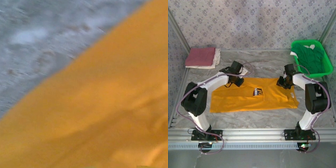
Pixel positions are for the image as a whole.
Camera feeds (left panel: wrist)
depth to the point at (11, 80) - 18.5 cm
further back: the point at (46, 62) or the point at (155, 125) - The point at (46, 62)
depth of the point at (124, 119) - 15.2 cm
farther-by the point at (30, 83) vs the point at (158, 35) - 2.7 cm
lens-to-point at (129, 51) distance - 15.7 cm
the point at (30, 83) to the point at (11, 80) dist - 1.7 cm
